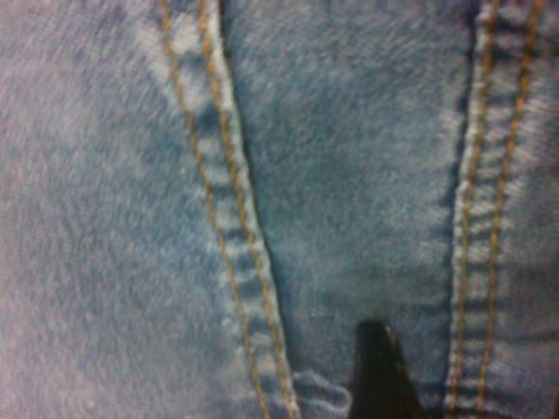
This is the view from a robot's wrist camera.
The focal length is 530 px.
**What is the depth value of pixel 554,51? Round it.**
around 9 centimetres

